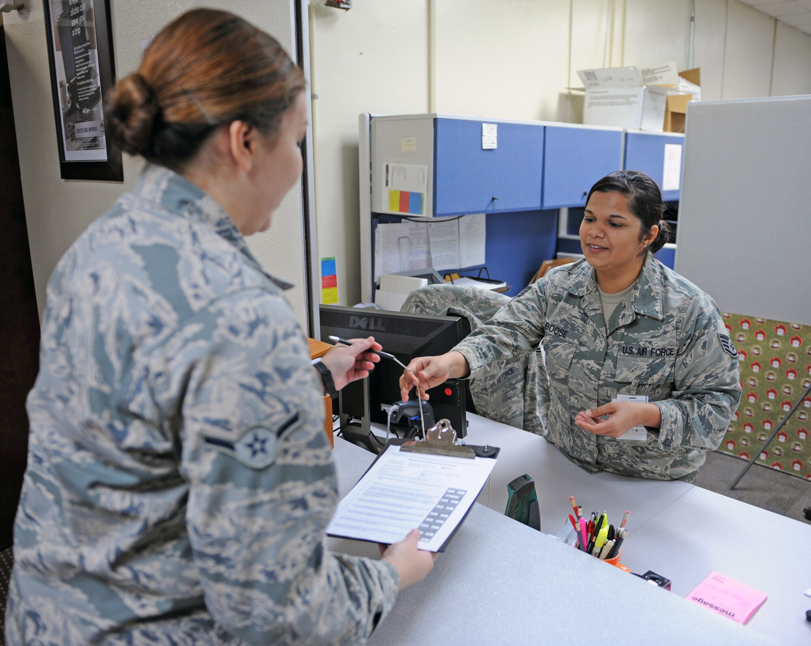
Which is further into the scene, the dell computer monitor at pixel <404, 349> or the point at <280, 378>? The dell computer monitor at pixel <404, 349>.
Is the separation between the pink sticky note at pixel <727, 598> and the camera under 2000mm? Yep.
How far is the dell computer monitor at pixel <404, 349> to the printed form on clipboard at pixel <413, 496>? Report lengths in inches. Approximately 26.2in.
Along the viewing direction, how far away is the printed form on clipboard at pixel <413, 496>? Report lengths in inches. Approximately 60.6in.
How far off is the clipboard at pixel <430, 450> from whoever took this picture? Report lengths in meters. Approximately 1.685m.
